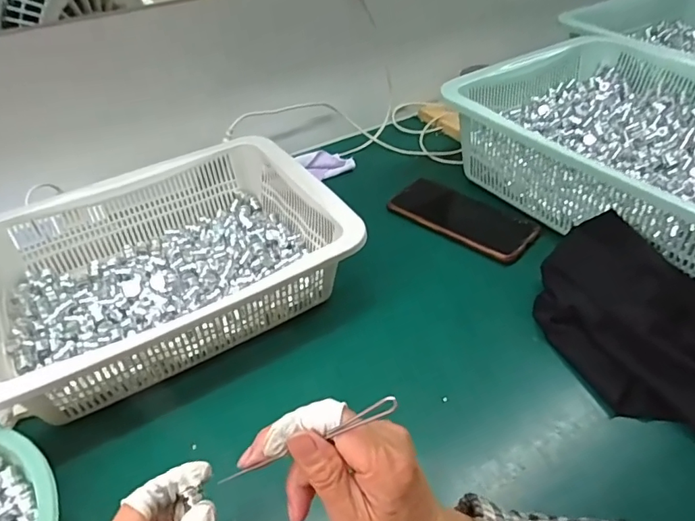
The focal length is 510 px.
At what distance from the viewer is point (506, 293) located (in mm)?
520

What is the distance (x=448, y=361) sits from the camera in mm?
458

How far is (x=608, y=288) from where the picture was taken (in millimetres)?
437

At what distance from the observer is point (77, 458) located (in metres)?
0.41

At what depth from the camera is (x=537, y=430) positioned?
0.40 metres

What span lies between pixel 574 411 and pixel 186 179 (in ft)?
1.53

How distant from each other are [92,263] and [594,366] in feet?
1.60

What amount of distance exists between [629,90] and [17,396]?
0.80 m

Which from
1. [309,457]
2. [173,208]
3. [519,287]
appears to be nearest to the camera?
[309,457]

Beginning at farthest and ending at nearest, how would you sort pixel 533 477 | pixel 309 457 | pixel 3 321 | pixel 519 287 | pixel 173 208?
pixel 173 208 > pixel 519 287 > pixel 3 321 > pixel 533 477 > pixel 309 457

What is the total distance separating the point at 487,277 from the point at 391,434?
314 millimetres

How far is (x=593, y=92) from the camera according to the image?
73.5cm

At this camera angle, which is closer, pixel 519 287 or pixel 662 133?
pixel 519 287

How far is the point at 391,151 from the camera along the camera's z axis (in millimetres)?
730

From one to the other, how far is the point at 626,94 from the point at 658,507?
556mm

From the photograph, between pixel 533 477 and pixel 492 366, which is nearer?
pixel 533 477

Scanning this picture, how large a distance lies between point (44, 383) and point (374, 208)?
390 mm

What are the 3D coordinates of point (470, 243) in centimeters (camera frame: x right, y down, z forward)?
(13.6, -1.8, 56.6)

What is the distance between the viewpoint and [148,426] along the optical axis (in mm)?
438

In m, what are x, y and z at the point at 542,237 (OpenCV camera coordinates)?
(0.221, -0.027, 0.583)

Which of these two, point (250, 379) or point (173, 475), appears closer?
point (173, 475)

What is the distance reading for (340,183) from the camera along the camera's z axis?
2.223 ft

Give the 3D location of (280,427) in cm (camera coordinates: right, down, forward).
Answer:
(-3.4, 8.3, 25.2)
